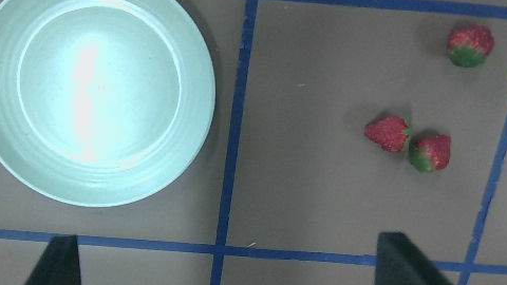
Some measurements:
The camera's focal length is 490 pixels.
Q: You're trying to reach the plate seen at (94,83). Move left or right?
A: left
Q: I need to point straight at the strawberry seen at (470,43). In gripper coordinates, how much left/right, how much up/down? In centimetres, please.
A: right 20.1 cm and up 5.3 cm
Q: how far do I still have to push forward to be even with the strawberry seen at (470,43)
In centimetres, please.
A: 24.6 cm
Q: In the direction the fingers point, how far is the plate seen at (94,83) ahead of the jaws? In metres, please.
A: 0.263 m
